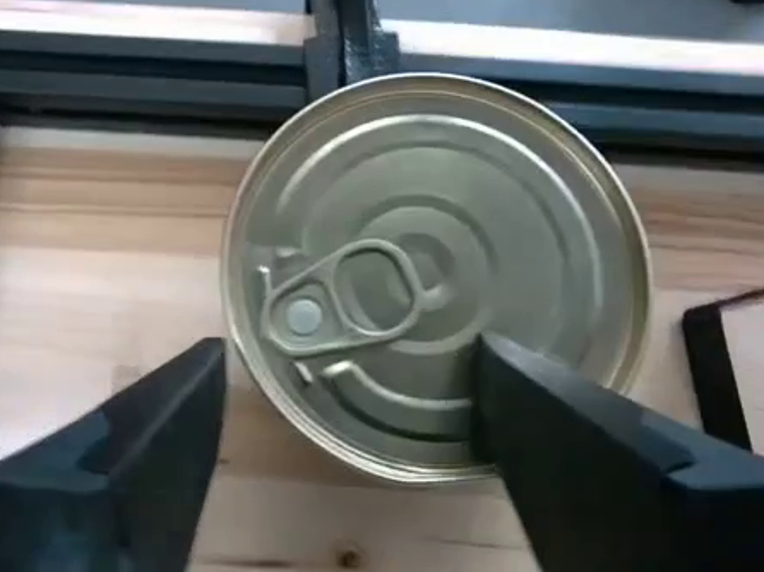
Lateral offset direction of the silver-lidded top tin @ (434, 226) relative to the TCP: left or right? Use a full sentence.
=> From the hand's current position, the silver-lidded top tin is to the right.
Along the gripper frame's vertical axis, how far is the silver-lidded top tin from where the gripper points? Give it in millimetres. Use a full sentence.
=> Looking through the wrist camera, the vertical separation between the gripper's forward line and the silver-lidded top tin is 25 millimeters up.
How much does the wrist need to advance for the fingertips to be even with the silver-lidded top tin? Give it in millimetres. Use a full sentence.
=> Ignoring sideways offset, the silver-lidded top tin is ahead of the fingertips along the gripper's pointing direction by 12 millimeters.
